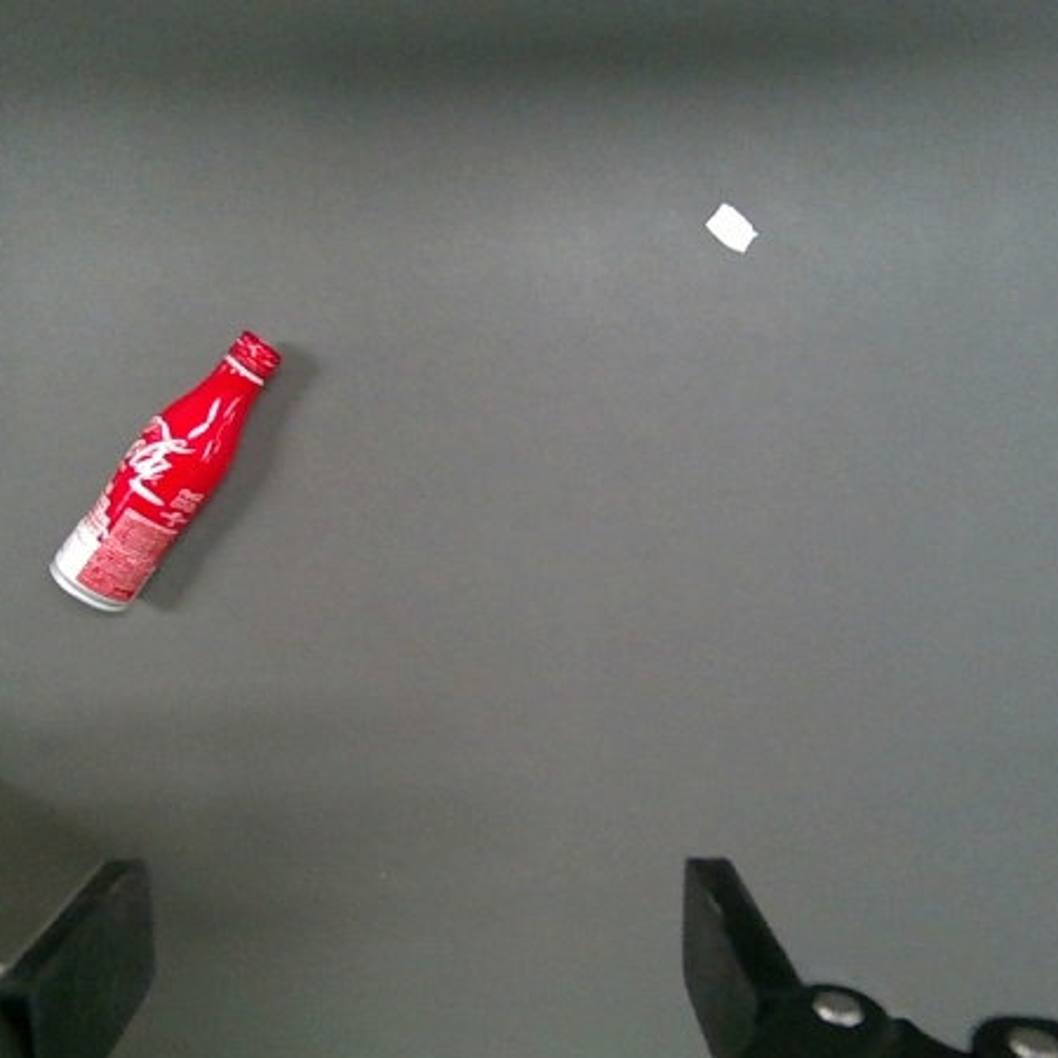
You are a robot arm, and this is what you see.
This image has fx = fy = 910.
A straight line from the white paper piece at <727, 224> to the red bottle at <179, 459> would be 0.357 m long.
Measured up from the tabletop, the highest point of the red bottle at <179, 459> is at 0.054 m.
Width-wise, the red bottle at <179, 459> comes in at 0.051 m.
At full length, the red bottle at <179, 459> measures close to 0.186 m.
